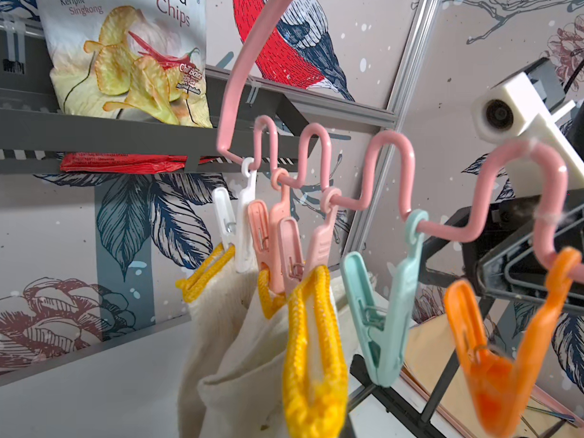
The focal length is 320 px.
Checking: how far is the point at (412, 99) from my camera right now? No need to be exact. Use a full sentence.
By my estimate, the point at (412, 99) is 81 cm from the camera.

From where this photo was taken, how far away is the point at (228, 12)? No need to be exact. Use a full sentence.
Seen from the camera, the point at (228, 12) lies at a depth of 52 cm.

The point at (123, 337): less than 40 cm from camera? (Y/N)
N

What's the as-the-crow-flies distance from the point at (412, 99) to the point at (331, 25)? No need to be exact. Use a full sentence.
The direct distance between the point at (412, 99) and the point at (331, 25) works out to 29 cm.

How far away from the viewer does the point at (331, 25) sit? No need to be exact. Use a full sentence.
The camera is separated from the point at (331, 25) by 64 cm.

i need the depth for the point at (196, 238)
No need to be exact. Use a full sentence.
The camera is separated from the point at (196, 238) by 65 cm.

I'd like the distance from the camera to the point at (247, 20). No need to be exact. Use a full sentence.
Measured from the camera, the point at (247, 20) is 54 cm away.

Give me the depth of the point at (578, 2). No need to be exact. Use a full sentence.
The distance from the camera to the point at (578, 2) is 55 cm.

